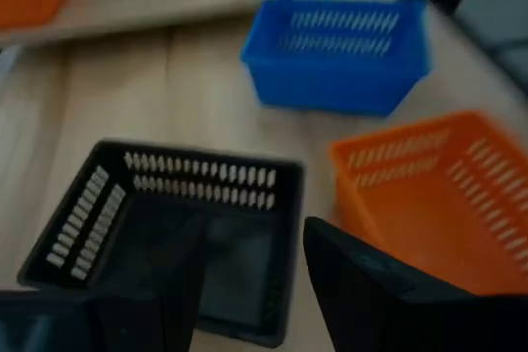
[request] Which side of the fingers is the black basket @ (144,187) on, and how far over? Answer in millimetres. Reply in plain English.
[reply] From here, 84 mm to the left.
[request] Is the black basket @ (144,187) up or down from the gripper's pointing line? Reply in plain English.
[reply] In gripper coordinates, pointing straight at the black basket @ (144,187) requires the gripper to move down.
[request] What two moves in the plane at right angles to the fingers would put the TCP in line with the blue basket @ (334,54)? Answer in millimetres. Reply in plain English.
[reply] Just 104 mm to the right and 66 mm up.
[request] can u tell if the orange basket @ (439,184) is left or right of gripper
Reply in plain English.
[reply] My answer: right.
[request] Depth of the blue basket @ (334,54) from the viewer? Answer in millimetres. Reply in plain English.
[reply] Maybe 353 mm.
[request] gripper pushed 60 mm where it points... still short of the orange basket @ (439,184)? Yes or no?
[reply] yes
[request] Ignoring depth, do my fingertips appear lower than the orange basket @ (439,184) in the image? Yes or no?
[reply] Yes.
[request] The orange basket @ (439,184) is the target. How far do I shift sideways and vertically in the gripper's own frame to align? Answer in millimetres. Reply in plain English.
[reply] Aligning the claw with the orange basket @ (439,184) in the gripper's own frame takes 154 mm to the right and 34 mm down.
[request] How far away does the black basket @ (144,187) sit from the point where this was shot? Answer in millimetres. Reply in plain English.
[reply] Depth: 264 mm.
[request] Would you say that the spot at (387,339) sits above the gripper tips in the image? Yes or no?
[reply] No.
